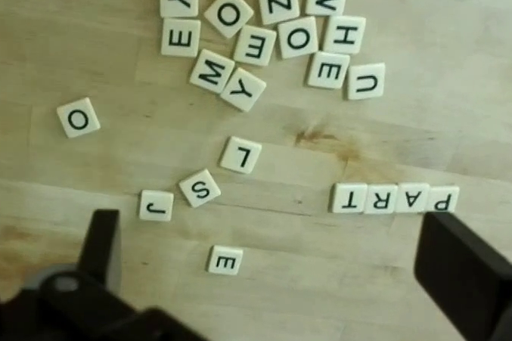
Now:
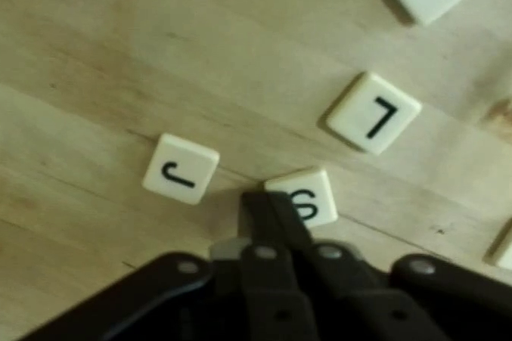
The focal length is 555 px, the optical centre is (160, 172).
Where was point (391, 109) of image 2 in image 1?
[247, 151]
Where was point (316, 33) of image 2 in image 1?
[200, 126]
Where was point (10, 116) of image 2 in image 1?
[65, 201]
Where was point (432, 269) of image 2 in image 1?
on the gripper
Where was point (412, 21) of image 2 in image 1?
[241, 110]
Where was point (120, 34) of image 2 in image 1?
[109, 149]
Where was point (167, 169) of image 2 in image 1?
[149, 207]
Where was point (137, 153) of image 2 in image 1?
[132, 202]
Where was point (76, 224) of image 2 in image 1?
hidden
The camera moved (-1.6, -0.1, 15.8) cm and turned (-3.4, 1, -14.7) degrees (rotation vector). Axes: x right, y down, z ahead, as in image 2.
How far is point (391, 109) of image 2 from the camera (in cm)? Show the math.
In image 1: (247, 151)
Lens distortion: small
With the camera's turn undone = (247, 151) rotated by (3.4, -1, 14.7) degrees = (244, 140)
Parallax in x = 244 - 391 = -147 px
Pixels from centre = 244 - 160 = 84 px
Depth = (focal length · move right - pixels from centre · move ahead) / parallax = (555 · (-1.6) - 84 · 15.8) / (-147) = (-888 - 1327.2) / (-147) = -2215.2 / (-147) = 15.1 cm
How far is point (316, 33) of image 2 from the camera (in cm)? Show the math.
In image 1: (200, 126)
Lens distortion: small
With the camera's turn undone = (200, 126) rotated by (3.4, -1, 14.7) degrees = (205, 104)
Parallax in x = 205 - 316 = -111 px
Pixels from centre = 205 - 160 = 45 px
Depth = (focal length · move right - pixels from centre · move ahead) / parallax = (555 · (-1.6) - 45 · 15.8) / (-111) = (-888 - 711) / (-111) = -1599 / (-111) = 14.4 cm
